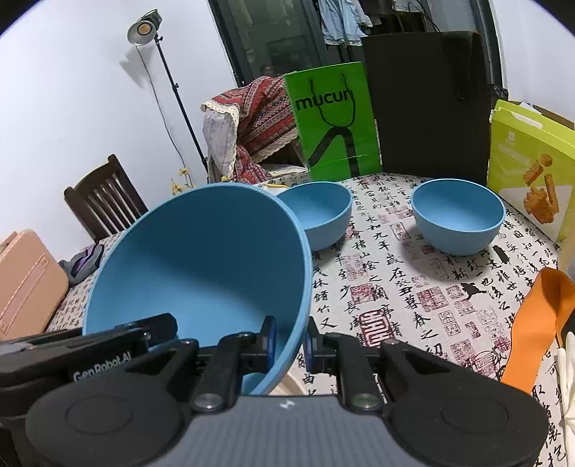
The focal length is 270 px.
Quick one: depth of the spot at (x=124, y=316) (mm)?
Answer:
154 mm
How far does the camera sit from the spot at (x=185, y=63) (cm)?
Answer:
136 cm
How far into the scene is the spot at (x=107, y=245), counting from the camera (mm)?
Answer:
751 mm
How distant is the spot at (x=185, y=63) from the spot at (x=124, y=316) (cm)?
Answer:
192 cm
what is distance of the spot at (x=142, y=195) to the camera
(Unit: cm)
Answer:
136 cm
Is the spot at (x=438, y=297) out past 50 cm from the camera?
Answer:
No
